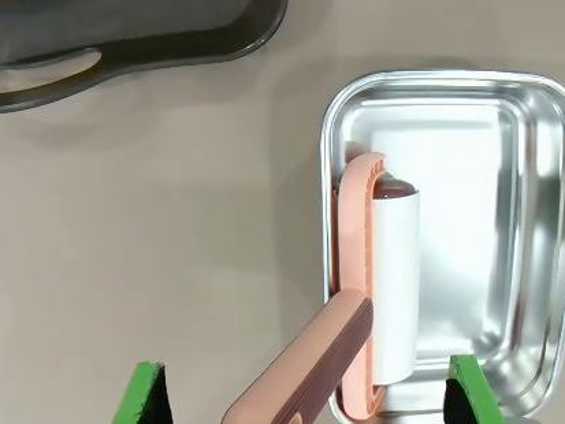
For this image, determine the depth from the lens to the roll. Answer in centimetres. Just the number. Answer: 22.3
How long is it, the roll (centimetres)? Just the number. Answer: 10.5
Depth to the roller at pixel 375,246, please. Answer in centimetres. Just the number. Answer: 22.6
